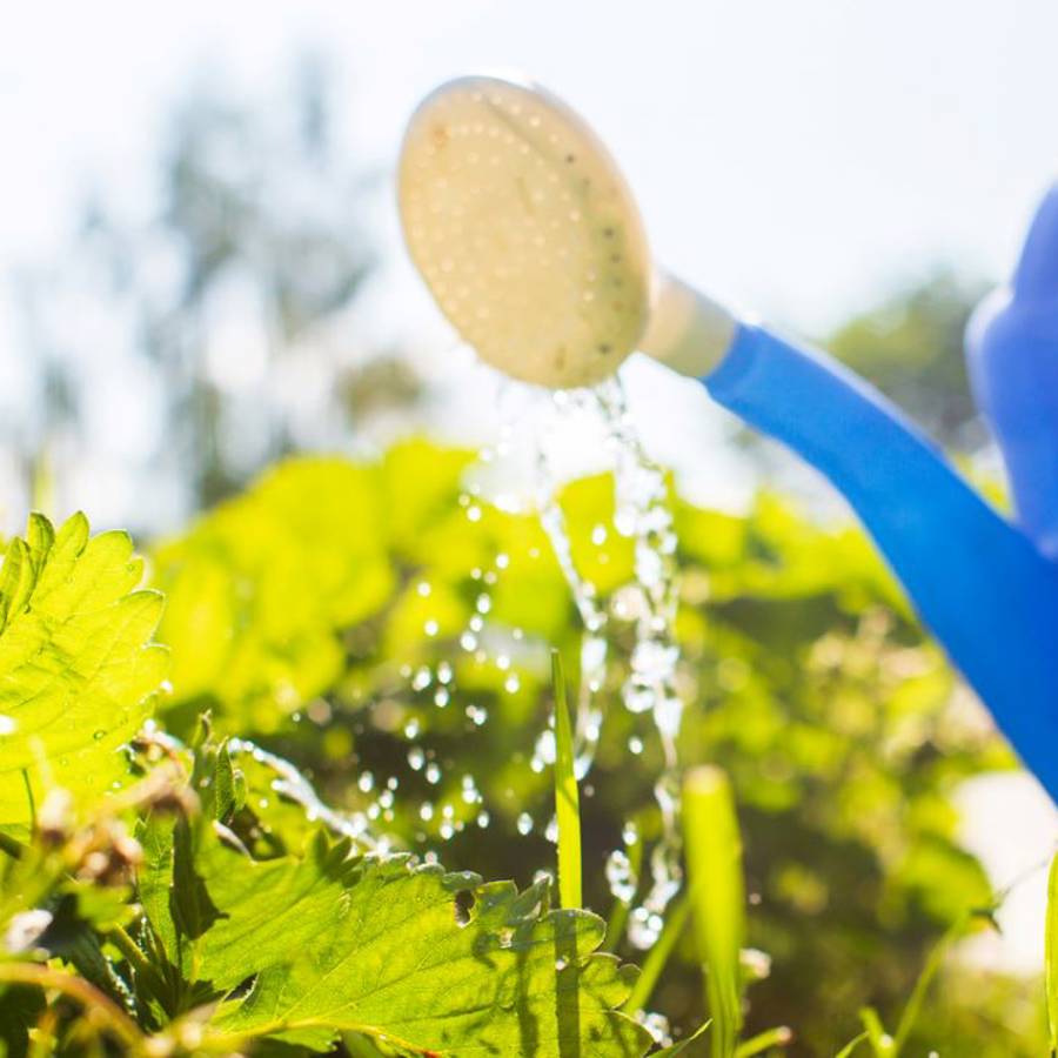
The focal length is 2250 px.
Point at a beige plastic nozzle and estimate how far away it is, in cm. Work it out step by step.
Pixel: (541, 241)
Opposite edges: (419, 107), (684, 373)
Size in pixels = √((684 - 419)² + (373 - 107)²) = 375 px
Actual size ≈ 10.6 cm
Depth = focal length · actual size / size in pixels = 2250 · 10.6 / 375 = 63.6 cm
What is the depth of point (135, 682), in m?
0.41
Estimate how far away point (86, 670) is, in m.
0.41
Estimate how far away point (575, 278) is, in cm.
63.4
